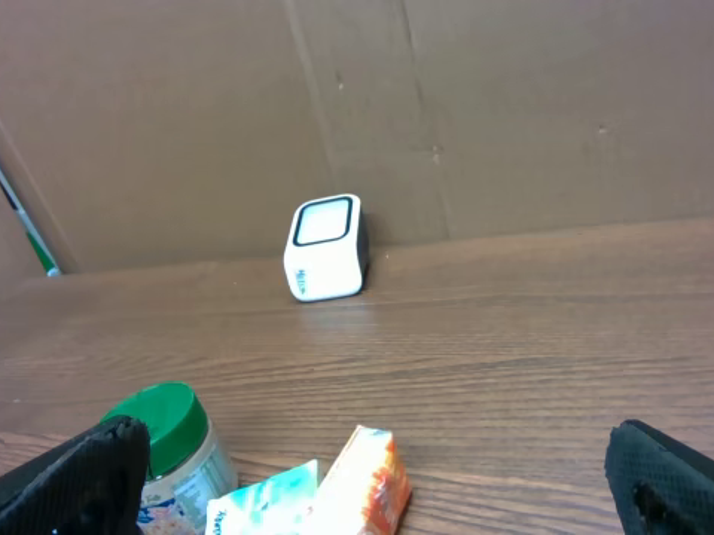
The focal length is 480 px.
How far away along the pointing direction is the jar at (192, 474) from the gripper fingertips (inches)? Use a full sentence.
Along the tool axis, the jar at (192, 474) sits beyond the tool tip by 5.2 in.

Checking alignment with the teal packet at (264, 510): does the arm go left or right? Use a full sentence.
Horizontally, the teal packet at (264, 510) is offset from the gripper to the left.

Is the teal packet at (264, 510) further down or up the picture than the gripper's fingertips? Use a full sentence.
In the picture, the teal packet at (264, 510) appears further down.

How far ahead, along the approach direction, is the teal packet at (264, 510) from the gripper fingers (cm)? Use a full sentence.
The forward offset of the teal packet at (264, 510) from the gripper's fingertips along the gripper's axis is 12.3 cm.

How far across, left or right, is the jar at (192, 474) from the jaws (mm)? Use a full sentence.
The lateral offset of the jar at (192, 474) from the gripper fingertips is 112 mm to the left.

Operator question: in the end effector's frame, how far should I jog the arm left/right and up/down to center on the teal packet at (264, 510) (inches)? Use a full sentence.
The in-plane displacement from the gripper axis to the teal packet at (264, 510) amounts to 2.7 in to the left and 6.9 in down.

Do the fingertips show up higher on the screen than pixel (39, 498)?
Yes.

